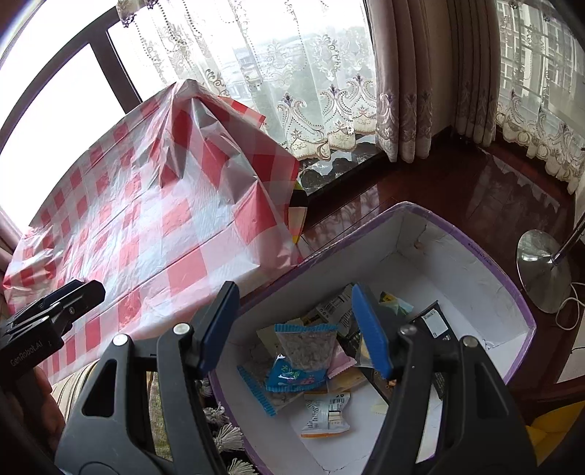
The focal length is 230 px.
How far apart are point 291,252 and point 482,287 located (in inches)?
9.61

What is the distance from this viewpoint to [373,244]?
289 mm

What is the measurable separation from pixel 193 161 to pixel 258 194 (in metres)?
0.158

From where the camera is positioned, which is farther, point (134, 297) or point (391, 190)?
point (391, 190)

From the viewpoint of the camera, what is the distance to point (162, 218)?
0.325 metres

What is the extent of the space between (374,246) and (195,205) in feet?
0.871

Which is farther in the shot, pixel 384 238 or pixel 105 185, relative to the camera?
pixel 105 185

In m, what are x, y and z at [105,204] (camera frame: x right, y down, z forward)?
(-0.494, -0.059, 0.427)

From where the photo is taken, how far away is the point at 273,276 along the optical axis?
225 mm

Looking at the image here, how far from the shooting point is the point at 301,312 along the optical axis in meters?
0.307

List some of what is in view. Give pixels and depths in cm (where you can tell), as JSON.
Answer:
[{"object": "white-and-orange wrapper", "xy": [327, 414], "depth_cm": 19.8}, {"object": "blue-edged clear packet", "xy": [298, 362]}, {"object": "purple-rimmed white box", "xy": [457, 263], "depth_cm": 23.1}]

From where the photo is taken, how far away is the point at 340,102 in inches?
34.73

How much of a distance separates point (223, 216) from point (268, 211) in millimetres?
67

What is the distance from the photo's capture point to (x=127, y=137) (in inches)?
18.27

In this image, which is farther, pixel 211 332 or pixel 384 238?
pixel 384 238

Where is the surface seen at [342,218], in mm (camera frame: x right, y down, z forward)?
(222, -42, 1061)

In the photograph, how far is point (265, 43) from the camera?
58.2 cm

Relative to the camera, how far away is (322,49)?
68.1 centimetres
